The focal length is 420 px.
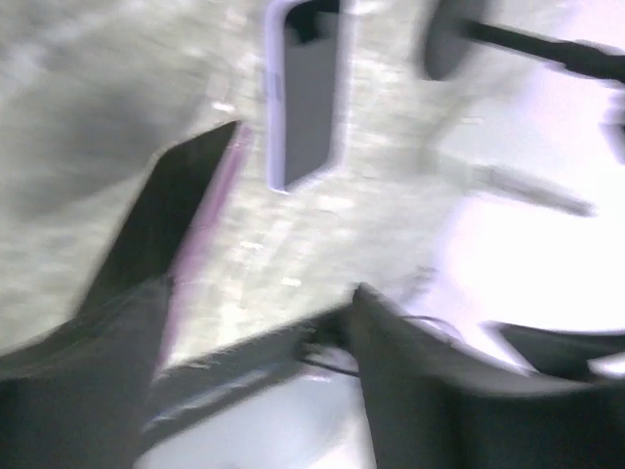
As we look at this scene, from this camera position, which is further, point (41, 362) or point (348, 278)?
point (348, 278)

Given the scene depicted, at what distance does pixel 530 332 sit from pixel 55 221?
14.82 inches

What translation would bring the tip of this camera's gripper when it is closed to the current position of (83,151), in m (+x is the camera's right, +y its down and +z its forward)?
(-0.108, -0.064, 0.076)

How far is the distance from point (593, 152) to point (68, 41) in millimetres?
739

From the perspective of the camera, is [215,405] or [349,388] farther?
[349,388]

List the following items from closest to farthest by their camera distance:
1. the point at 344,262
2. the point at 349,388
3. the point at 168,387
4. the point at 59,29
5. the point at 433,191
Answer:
the point at 59,29 < the point at 168,387 < the point at 344,262 < the point at 433,191 < the point at 349,388

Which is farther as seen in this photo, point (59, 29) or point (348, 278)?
point (348, 278)

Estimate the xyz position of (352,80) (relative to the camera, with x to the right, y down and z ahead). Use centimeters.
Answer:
(3.3, -13.0, 36.0)

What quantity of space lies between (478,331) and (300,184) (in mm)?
602

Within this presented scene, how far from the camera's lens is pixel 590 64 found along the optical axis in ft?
1.187

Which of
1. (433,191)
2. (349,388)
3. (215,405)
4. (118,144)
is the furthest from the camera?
(349,388)

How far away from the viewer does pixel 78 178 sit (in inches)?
9.05

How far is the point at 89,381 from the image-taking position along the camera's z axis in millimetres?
79

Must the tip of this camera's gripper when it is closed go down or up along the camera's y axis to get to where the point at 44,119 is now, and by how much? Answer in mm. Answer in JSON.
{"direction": "up", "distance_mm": 76}

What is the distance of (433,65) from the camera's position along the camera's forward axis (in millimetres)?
431

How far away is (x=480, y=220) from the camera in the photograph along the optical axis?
0.800 metres

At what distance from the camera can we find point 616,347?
0.360m

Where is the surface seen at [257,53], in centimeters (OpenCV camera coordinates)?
(-3.6, -11.9, 27.4)

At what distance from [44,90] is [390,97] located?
308 millimetres

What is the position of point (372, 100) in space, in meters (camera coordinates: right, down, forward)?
(0.055, -0.124, 0.397)

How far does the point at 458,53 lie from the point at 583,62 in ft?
0.377

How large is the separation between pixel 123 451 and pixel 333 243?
0.405 meters

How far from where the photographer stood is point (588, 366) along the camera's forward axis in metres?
0.373

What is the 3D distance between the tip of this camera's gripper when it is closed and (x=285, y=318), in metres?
0.371

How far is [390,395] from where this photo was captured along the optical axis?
0.092 meters

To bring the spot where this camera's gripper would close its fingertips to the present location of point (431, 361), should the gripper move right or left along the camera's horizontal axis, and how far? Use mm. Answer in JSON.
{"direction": "right", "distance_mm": 41}

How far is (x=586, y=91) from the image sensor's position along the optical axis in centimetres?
68.3
